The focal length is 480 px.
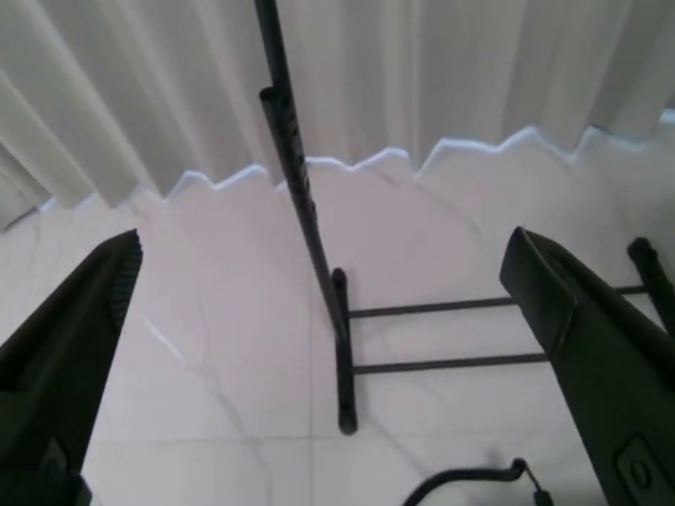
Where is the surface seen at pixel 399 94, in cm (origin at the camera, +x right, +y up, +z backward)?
(15.8, 41.1, -126.7)

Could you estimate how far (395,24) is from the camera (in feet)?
3.616

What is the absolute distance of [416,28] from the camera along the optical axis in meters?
1.097

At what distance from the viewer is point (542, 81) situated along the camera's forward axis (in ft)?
4.146

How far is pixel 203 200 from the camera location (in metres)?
1.423

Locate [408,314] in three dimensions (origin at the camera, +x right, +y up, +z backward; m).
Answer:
(0.166, -0.149, -1.167)

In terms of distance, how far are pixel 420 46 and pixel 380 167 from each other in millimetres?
380

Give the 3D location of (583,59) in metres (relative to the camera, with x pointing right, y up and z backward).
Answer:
(0.571, 0.454, -1.183)

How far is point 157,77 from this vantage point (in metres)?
1.155

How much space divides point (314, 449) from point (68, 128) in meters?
1.041

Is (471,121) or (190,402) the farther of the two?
(471,121)

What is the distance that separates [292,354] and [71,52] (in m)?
0.873

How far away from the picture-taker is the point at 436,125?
1.353 metres

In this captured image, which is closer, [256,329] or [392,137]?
[256,329]

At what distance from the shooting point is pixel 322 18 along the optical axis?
3.530 ft

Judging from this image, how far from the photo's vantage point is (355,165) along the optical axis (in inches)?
56.51

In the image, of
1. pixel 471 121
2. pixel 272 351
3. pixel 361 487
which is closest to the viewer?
pixel 361 487

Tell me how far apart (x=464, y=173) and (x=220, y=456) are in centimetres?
97.4

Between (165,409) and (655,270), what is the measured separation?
116.3cm

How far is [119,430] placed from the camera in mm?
1048

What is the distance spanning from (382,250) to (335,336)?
11.01 inches

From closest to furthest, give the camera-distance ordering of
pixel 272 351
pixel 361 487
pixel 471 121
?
pixel 361 487, pixel 272 351, pixel 471 121

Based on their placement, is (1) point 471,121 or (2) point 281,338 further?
(1) point 471,121
